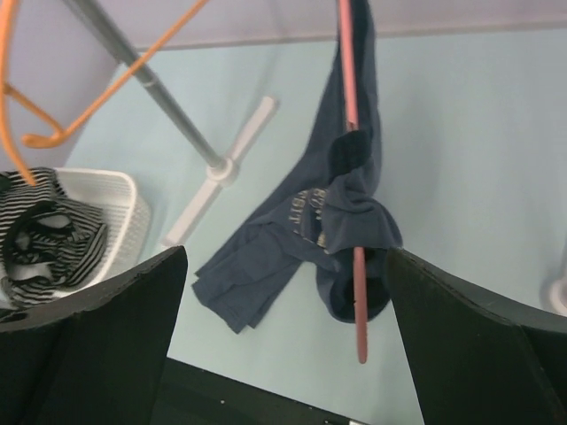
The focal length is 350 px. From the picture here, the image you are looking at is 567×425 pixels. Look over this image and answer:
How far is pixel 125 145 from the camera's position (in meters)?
0.807

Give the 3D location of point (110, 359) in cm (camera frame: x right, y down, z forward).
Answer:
(-4.5, 3.7, 8.8)

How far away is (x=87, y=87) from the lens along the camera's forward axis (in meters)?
0.941

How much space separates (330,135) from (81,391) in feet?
1.622

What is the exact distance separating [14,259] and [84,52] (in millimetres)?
617

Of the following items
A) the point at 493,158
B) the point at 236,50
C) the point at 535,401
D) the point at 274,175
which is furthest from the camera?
the point at 236,50

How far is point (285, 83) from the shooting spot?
0.745 meters

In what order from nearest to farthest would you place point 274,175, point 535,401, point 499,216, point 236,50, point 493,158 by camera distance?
point 535,401 < point 499,216 < point 493,158 < point 274,175 < point 236,50

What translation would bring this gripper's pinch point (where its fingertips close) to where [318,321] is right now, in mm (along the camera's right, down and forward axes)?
(48, 144, 371)

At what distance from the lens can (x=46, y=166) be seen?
86.2cm

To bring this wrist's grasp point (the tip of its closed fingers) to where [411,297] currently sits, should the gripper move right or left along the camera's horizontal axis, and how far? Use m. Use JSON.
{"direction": "right", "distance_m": 0.044}

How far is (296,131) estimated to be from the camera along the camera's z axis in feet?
2.240

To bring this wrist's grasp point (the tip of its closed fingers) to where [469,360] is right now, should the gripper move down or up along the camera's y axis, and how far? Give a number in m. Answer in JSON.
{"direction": "down", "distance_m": 0.018}

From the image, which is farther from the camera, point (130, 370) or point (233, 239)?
point (233, 239)

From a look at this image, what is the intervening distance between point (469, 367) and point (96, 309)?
0.090 metres

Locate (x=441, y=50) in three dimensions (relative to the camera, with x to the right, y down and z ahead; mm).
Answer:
(301, -320, 668)

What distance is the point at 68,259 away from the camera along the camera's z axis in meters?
0.625

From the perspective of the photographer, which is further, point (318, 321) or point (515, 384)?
point (318, 321)

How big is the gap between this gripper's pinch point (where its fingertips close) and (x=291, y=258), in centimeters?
40.3

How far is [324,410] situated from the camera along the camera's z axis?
0.469m

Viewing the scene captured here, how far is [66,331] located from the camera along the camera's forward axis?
71 millimetres

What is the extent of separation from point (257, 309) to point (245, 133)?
35.1 cm

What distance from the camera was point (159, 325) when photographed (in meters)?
0.120

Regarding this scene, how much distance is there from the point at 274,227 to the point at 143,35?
745 millimetres

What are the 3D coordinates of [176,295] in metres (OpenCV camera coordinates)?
(-0.045, 0.033, 0.140)

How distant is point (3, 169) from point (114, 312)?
0.927m

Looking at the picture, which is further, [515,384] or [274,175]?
[274,175]
